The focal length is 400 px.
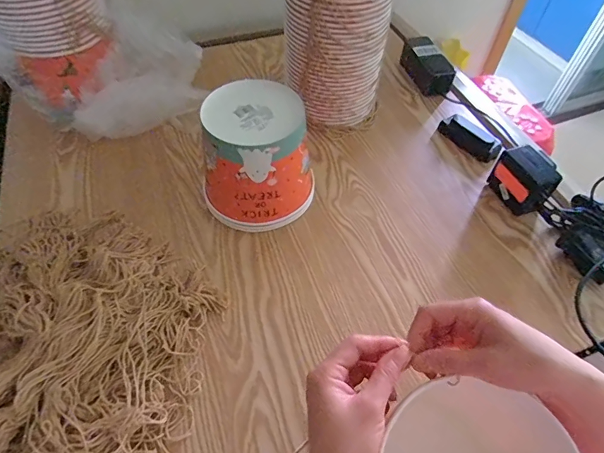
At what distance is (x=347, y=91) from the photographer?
643 millimetres

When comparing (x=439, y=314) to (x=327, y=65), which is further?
(x=327, y=65)

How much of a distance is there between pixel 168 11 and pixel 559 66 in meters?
2.344

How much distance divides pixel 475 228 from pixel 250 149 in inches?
13.81

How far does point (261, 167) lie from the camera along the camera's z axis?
0.483m

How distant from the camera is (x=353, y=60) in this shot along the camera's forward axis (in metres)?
0.605

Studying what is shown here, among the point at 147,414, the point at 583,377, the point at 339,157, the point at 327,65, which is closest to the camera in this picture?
the point at 583,377

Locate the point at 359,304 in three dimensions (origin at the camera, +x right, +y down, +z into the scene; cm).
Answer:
(7.3, 9.9, 50.4)

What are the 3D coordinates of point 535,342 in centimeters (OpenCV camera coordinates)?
(17.6, 8.7, 29.8)

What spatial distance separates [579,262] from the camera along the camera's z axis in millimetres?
534

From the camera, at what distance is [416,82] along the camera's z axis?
31.08 inches

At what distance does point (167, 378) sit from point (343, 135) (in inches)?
18.36

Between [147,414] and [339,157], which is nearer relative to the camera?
[147,414]

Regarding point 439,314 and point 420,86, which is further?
point 420,86

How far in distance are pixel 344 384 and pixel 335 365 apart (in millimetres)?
15

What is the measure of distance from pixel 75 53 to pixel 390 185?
53.0 cm

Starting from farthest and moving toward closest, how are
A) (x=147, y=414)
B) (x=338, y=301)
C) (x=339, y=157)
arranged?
(x=339, y=157) → (x=338, y=301) → (x=147, y=414)

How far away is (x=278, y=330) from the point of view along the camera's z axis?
48.1 centimetres

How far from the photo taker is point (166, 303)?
1.543 ft

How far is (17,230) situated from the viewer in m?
0.549

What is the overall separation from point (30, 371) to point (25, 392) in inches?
0.90

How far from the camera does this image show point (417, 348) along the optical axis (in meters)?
0.322

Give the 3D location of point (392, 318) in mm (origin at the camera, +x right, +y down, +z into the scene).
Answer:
(113, 115, 493)
